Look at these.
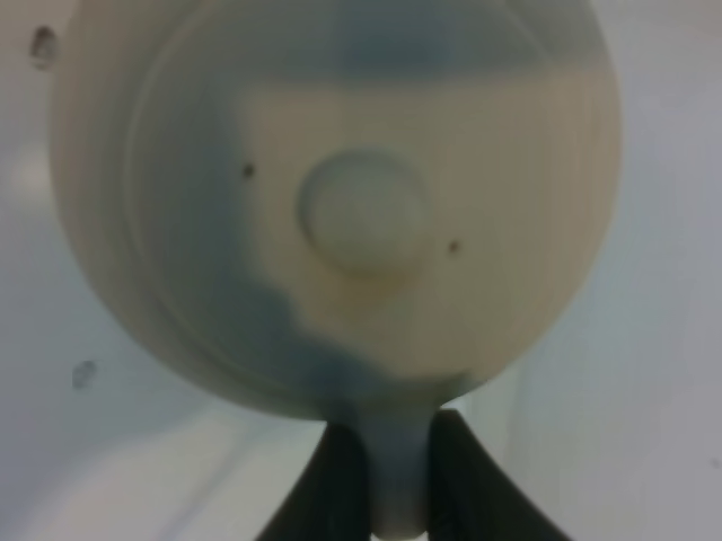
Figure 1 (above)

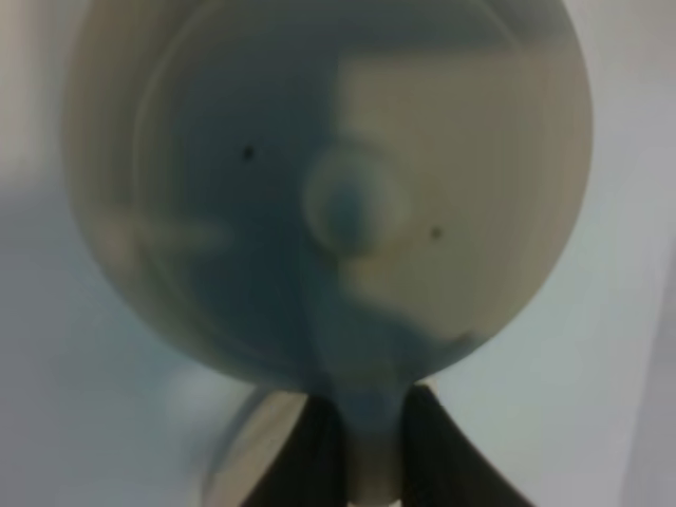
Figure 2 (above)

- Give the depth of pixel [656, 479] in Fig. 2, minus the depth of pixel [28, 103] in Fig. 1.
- 29.9 centimeters
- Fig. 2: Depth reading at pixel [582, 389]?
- Around 37.2 centimeters
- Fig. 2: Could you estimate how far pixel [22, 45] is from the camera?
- Around 13.6 centimeters
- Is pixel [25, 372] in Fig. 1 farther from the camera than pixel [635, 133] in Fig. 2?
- No
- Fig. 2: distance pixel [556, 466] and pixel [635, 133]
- Around 19.8 centimeters
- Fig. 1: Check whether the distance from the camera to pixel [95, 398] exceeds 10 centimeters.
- Yes
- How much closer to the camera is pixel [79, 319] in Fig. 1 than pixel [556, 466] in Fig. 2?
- 22.6 centimeters
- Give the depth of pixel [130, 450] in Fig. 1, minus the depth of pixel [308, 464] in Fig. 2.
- 8.9 centimeters
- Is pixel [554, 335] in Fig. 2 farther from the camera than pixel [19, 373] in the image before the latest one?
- Yes
